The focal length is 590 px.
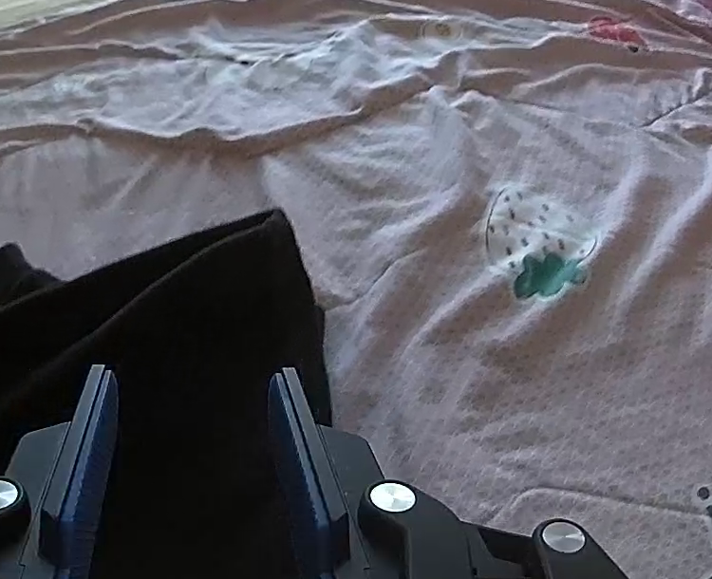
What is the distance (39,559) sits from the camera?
6.3cm

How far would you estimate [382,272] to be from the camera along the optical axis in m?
0.253

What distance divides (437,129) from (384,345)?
0.476ft

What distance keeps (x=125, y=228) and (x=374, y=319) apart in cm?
14.5

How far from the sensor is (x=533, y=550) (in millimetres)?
77

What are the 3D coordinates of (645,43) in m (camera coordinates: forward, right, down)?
(0.409, 0.252, -0.187)

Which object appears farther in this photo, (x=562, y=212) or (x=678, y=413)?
(x=562, y=212)

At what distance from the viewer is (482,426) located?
0.203 metres

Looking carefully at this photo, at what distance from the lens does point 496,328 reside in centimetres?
22.9

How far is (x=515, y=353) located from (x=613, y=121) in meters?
0.195

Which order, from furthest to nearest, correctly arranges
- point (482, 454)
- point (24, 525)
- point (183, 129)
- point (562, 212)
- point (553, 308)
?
point (183, 129) → point (562, 212) → point (553, 308) → point (482, 454) → point (24, 525)

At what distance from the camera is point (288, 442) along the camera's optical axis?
0.332 ft

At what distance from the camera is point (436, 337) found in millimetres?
229

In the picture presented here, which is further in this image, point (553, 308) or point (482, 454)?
point (553, 308)

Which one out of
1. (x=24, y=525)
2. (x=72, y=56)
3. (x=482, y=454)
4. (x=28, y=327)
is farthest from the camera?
(x=72, y=56)

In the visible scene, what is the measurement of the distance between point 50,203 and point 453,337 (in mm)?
239

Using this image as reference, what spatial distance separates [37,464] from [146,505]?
9.3cm

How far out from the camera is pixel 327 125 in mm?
333

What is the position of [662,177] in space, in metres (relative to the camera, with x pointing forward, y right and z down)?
(0.291, 0.176, -0.056)

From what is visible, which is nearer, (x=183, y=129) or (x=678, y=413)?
(x=678, y=413)

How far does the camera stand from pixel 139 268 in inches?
7.26

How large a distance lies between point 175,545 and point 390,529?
0.355ft

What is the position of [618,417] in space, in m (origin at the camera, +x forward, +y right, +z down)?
(0.202, 0.102, 0.048)
